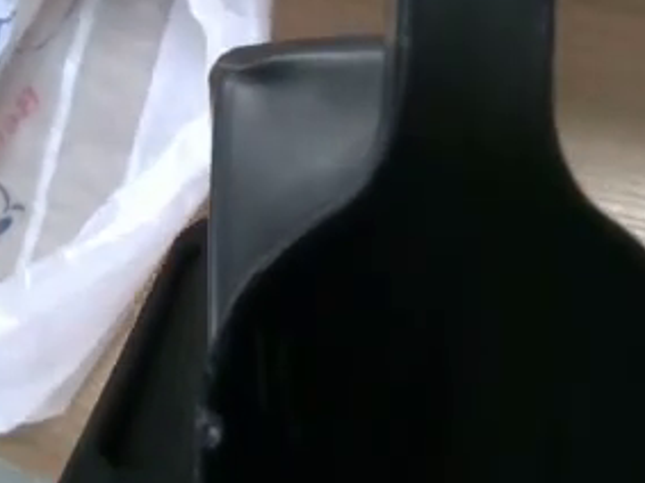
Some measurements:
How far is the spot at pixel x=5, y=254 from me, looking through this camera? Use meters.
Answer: 0.436 m.
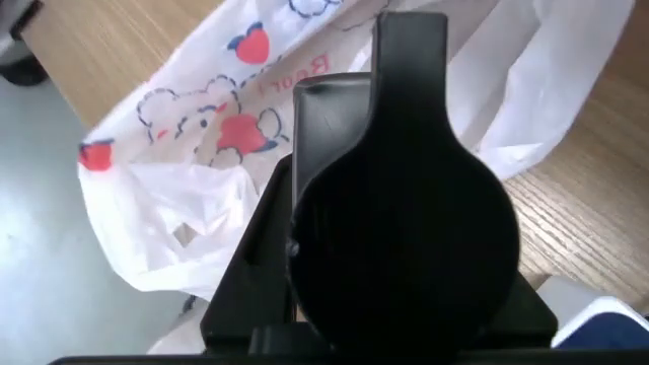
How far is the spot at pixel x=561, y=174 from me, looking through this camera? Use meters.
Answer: 0.215 m.
